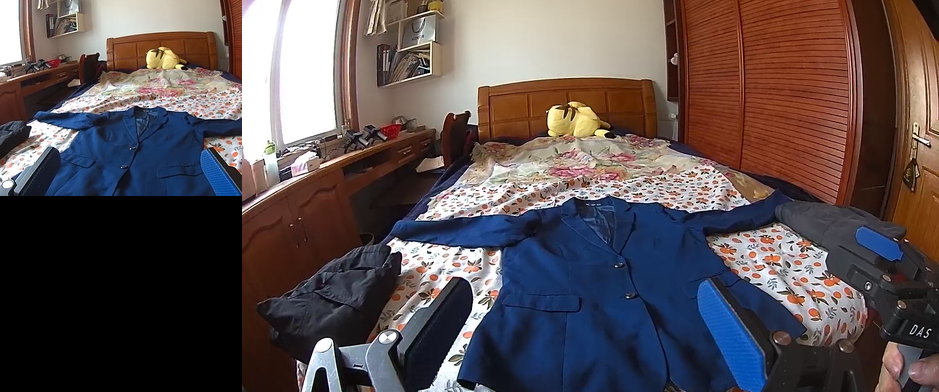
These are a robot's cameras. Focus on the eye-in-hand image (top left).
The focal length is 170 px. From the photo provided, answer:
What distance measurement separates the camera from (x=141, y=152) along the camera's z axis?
1.657 ft

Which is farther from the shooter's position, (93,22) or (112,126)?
(93,22)

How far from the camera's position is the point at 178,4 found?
6.141 ft

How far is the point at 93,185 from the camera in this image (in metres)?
0.36

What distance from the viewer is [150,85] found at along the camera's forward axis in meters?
1.47

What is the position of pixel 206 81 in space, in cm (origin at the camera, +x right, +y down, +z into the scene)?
(74.7, -15.1, 133.0)

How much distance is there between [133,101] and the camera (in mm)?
1016

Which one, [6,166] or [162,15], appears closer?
[6,166]

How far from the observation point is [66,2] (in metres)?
2.04

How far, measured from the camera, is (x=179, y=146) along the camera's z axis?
1.606ft

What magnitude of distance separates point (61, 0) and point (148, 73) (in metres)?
1.67

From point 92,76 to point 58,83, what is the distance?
18.77 inches

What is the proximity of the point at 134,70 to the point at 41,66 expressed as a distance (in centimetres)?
115.0

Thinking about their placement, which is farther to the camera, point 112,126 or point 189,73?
point 189,73

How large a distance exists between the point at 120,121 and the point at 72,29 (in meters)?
1.89

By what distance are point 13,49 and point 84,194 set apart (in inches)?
81.56

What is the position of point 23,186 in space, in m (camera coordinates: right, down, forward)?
(-0.051, 0.045, 0.067)

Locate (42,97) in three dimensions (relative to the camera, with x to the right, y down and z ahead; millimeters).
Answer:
(-892, -6, 1765)

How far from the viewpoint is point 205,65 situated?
6.135ft

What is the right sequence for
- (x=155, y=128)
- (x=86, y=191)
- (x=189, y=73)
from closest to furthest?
(x=86, y=191) < (x=155, y=128) < (x=189, y=73)

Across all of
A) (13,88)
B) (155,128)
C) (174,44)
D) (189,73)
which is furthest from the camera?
(174,44)

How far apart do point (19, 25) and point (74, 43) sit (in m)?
0.92

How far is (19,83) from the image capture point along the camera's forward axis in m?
1.31
